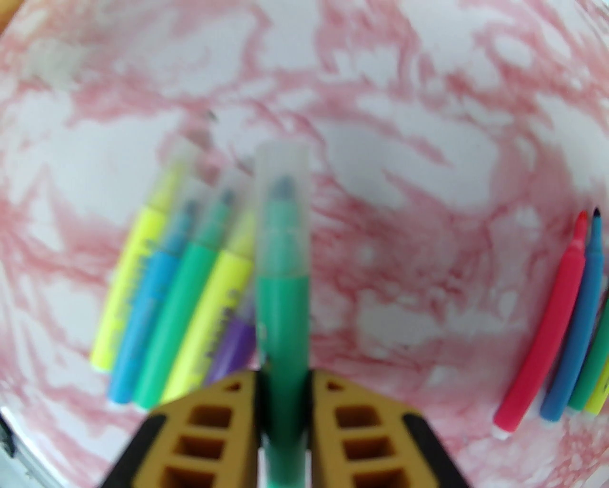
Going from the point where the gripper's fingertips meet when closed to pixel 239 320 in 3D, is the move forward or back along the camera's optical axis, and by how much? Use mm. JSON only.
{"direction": "forward", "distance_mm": 37}

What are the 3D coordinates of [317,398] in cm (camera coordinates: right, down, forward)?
(0.8, 4.2, 7.2)

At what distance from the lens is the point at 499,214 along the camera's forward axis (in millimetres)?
121

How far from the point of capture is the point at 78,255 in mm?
159

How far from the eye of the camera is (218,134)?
0.148 meters

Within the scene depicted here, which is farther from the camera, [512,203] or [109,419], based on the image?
[109,419]

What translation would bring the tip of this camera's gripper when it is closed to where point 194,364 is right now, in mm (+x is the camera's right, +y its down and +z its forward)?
(-42, 10, 37)

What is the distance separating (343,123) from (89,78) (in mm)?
180

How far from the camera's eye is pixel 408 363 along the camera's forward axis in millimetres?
123

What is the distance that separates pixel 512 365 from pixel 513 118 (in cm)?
12.4

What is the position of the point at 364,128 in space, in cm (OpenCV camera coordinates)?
(3.6, -4.6, 13.5)

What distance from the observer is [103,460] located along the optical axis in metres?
0.148

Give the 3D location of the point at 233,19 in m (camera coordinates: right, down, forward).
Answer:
(-0.030, -0.124, 0.154)

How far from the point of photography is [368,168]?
0.439 ft

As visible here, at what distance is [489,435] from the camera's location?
110mm

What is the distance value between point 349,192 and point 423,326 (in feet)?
0.220

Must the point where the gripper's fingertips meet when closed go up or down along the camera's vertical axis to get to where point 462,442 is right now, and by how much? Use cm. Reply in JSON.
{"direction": "down", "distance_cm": 6.0}

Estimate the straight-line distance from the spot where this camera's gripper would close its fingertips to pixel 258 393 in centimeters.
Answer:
1.3

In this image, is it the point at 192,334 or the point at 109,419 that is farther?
the point at 109,419

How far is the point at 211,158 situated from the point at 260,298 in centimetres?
8.8

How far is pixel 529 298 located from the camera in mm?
114

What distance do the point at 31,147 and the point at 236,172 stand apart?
0.614ft

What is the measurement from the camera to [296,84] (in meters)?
0.143

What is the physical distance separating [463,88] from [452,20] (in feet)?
0.167
